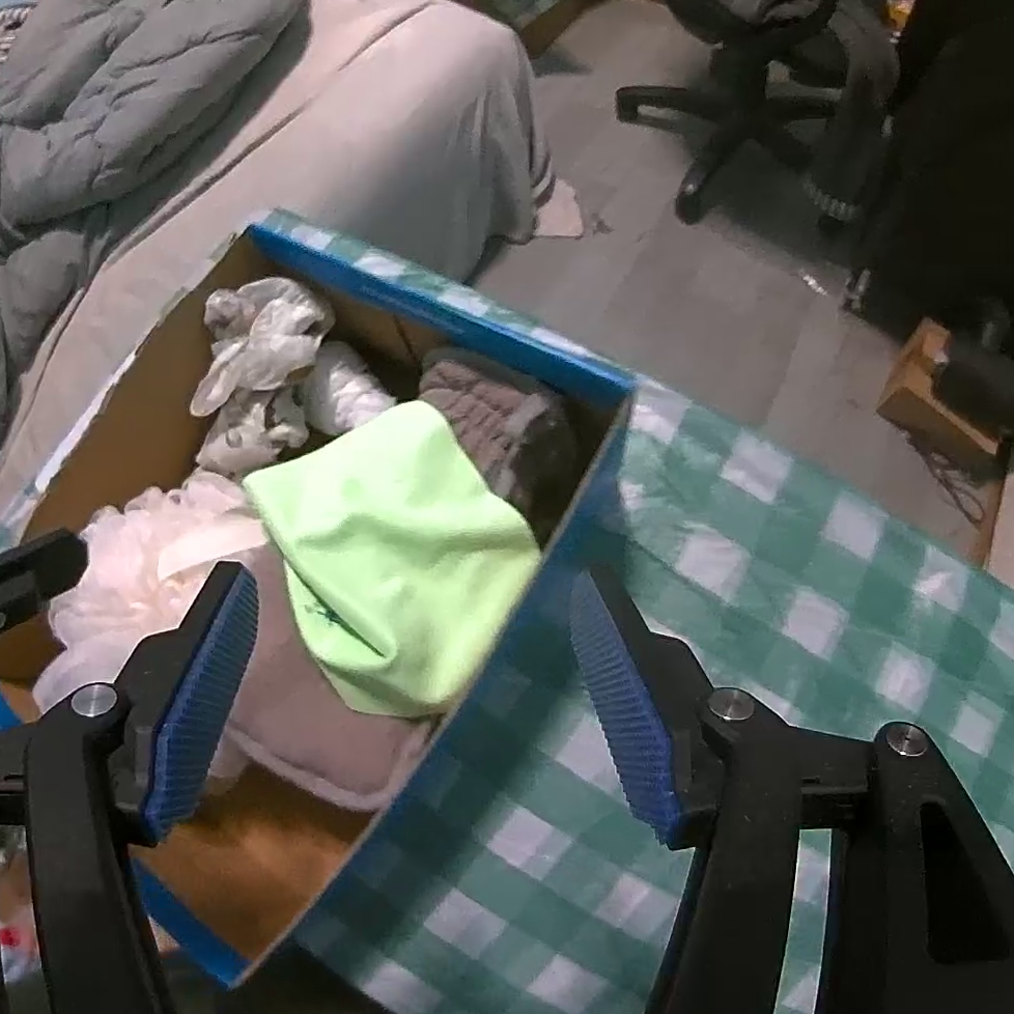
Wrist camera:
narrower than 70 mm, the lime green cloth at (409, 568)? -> No
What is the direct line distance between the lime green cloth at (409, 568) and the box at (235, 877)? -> About 204 mm
